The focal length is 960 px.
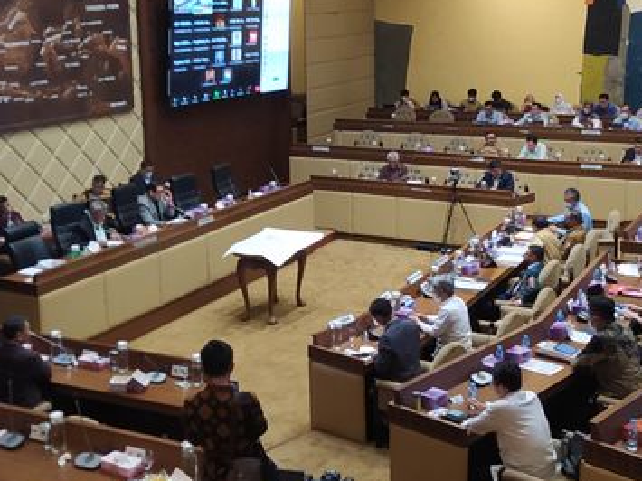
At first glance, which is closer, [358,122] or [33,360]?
[33,360]

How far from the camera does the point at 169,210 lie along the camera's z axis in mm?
10084

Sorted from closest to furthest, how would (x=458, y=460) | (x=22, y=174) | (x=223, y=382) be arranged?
(x=223, y=382)
(x=458, y=460)
(x=22, y=174)

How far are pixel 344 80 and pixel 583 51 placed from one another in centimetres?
389

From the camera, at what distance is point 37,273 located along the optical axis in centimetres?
769

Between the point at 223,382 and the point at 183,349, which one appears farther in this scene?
the point at 183,349

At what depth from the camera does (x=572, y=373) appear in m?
5.83

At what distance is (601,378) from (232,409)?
2.60 m

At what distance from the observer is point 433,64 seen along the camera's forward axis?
1653cm

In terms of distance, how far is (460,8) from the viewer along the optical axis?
633 inches

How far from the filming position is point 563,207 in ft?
37.8

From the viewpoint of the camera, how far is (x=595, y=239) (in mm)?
8652

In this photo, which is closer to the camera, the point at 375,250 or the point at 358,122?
the point at 375,250

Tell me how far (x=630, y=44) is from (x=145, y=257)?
9.41 m

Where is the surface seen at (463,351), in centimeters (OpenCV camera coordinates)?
(92, 71, 614)

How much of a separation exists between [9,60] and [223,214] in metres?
2.56

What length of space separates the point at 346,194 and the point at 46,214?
3.46 metres

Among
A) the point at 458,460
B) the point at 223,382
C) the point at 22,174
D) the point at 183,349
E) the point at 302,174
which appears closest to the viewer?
the point at 223,382

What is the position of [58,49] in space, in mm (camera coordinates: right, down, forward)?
(-2725, -1990, 10065)

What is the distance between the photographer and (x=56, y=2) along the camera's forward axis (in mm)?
9955

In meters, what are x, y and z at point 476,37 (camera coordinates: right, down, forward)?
(2.63, -3.43, 16.02)

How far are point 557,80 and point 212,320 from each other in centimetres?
880

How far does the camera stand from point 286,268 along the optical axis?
10572 mm
